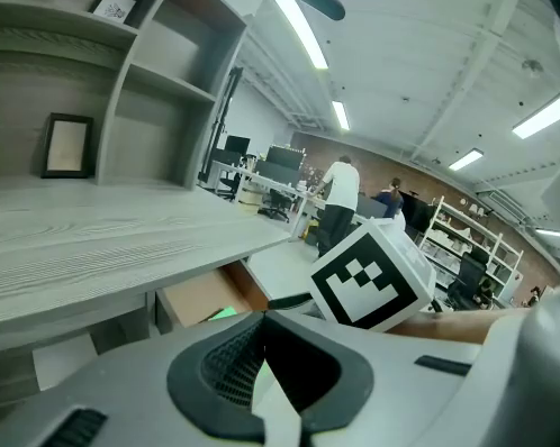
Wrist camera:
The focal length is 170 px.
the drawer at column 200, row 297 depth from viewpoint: 0.27 m
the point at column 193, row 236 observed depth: 0.22 m
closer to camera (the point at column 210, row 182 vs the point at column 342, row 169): The point at column 342, row 169
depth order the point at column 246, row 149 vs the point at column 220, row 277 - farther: The point at column 246, row 149
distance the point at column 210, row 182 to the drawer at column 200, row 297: 3.52 m
